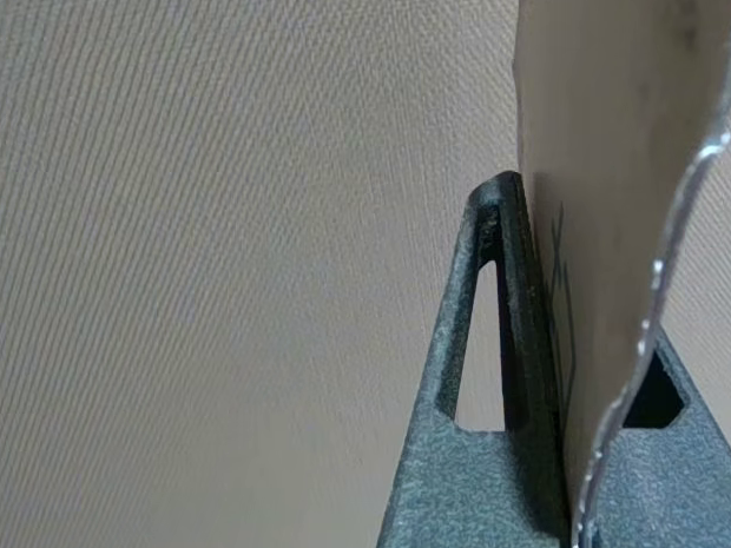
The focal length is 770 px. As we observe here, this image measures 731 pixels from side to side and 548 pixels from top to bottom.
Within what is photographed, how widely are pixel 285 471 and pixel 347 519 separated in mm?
33

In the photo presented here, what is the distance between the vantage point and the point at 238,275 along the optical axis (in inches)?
6.85

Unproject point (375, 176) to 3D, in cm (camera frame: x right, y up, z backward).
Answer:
(0.2, 2.1, -16.4)

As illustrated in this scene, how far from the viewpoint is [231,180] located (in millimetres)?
158

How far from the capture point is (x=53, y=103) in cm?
14.2

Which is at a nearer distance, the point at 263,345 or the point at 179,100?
the point at 179,100

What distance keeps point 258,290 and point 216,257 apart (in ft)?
0.044

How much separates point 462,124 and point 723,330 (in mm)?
119

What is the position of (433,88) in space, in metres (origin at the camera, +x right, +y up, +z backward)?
(0.014, 0.038, -0.153)

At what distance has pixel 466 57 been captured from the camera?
0.491 ft

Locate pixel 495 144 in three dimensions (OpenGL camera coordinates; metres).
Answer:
(0.029, 0.028, -0.164)

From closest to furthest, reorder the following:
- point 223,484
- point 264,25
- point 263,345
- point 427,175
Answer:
point 264,25
point 427,175
point 263,345
point 223,484

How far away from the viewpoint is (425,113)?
0.513ft

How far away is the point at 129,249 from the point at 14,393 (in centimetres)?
4.7

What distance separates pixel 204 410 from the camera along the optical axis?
199 mm

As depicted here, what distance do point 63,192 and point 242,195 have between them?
0.033 metres

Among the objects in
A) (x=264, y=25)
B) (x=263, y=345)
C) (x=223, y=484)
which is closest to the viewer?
(x=264, y=25)

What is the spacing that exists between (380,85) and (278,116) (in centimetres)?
2.1

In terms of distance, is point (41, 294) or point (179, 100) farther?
point (41, 294)

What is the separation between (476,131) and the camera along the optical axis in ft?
0.529

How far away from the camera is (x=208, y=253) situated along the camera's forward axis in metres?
0.169

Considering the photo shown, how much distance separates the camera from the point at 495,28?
0.147m

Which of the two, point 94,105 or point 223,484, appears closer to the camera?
point 94,105
